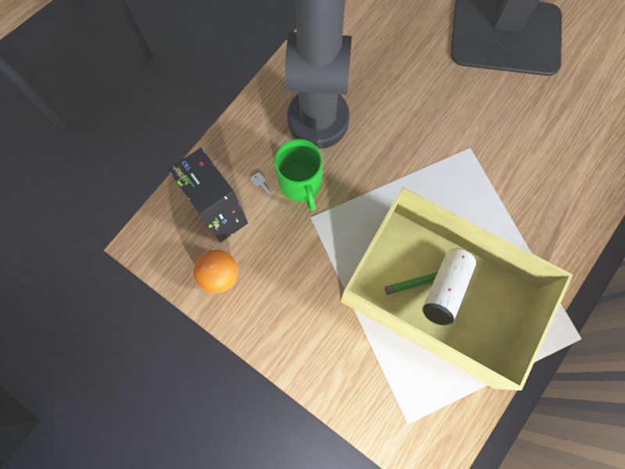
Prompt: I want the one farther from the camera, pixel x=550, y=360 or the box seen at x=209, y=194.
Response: pixel x=550, y=360

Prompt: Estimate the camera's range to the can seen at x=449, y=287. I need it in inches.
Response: ~33.4 inches

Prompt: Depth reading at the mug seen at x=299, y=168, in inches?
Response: ~39.4 inches

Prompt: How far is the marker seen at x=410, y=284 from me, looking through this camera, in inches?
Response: ~36.4 inches

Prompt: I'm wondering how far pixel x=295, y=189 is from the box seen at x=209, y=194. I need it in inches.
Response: ~6.9 inches

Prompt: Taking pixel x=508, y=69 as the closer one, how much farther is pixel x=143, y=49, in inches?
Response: ~28.4 inches

